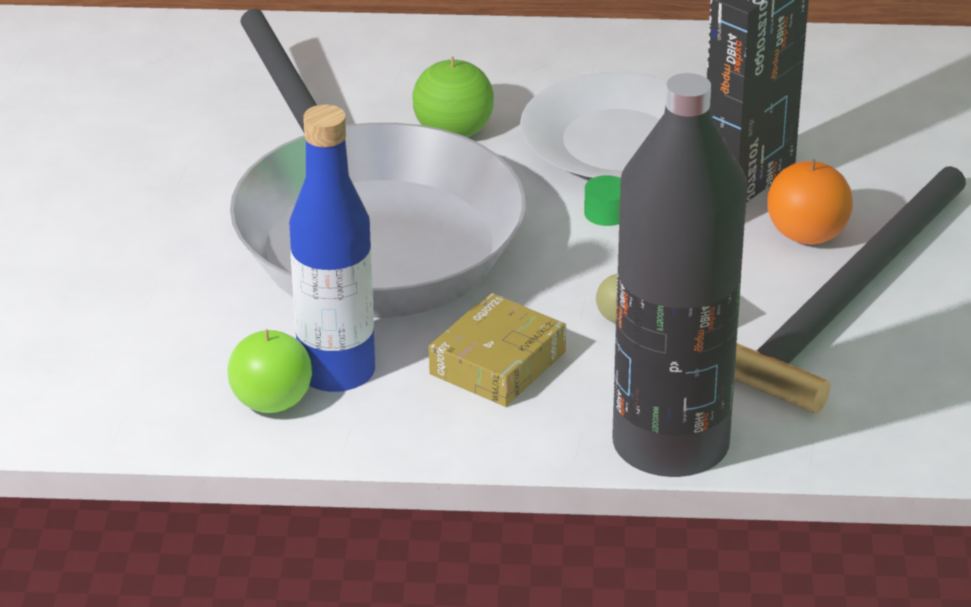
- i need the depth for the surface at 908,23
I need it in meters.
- 2.54 m
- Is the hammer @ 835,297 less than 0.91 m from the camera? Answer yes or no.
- no
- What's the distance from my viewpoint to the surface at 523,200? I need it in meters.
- 2.14 m
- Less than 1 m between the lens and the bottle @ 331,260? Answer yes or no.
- no
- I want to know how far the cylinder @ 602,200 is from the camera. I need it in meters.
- 2.17 m
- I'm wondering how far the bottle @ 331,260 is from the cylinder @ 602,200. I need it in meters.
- 0.32 m
